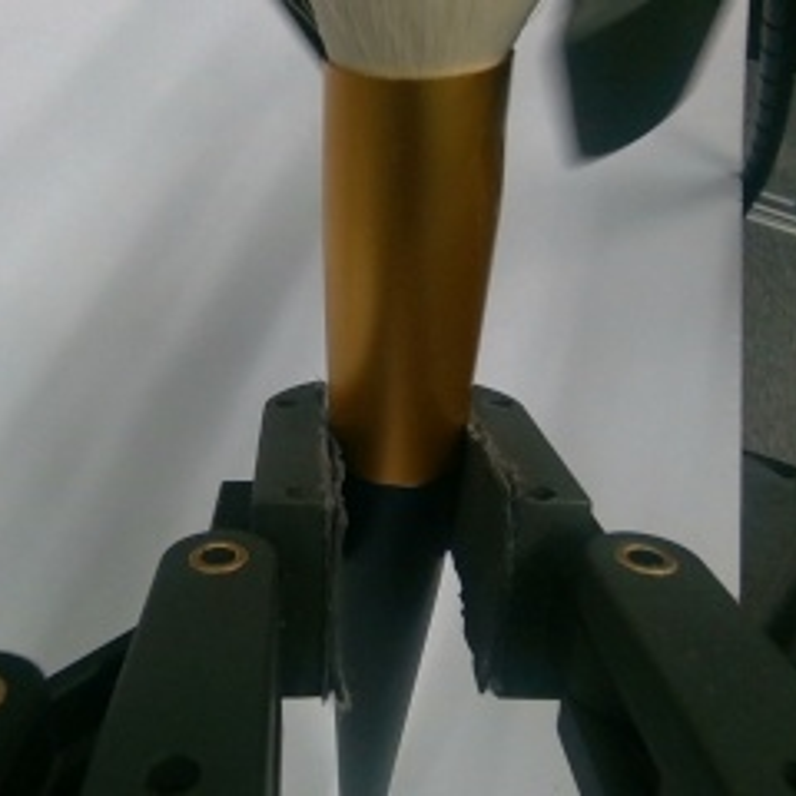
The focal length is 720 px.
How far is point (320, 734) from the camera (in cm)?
17.9
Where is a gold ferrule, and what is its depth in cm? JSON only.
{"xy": [416, 131], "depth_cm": 6.8}
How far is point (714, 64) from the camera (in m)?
0.354
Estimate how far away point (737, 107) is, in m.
0.340
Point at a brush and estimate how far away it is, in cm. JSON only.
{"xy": [416, 51], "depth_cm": 6.5}
